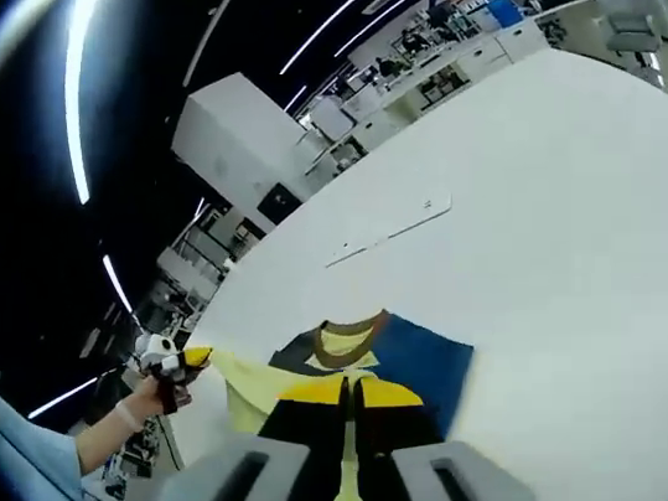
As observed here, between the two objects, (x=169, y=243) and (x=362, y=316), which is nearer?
(x=362, y=316)

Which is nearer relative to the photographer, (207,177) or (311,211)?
(311,211)

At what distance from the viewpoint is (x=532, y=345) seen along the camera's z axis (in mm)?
144

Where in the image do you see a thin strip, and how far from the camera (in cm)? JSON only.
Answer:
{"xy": [389, 231], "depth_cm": 43.3}

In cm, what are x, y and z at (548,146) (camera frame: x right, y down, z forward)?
(28.7, -14.2, 24.3)

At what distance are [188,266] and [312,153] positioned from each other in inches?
180.35

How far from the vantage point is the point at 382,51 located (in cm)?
458.8

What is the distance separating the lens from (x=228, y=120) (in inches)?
96.97

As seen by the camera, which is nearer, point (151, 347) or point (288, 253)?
point (151, 347)

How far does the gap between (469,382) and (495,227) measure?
172mm

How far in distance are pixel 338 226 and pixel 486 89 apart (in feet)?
1.876

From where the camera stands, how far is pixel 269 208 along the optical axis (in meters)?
2.776

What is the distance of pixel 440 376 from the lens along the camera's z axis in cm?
18.4

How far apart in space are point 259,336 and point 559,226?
58.7cm

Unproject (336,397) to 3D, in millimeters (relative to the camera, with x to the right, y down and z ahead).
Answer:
(0, 57, 90)

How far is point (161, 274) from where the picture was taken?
521.6 centimetres

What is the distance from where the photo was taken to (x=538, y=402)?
11.2cm

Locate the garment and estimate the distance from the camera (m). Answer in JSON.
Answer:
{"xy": [413, 363], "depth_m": 0.213}

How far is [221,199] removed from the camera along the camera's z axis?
11.527ft
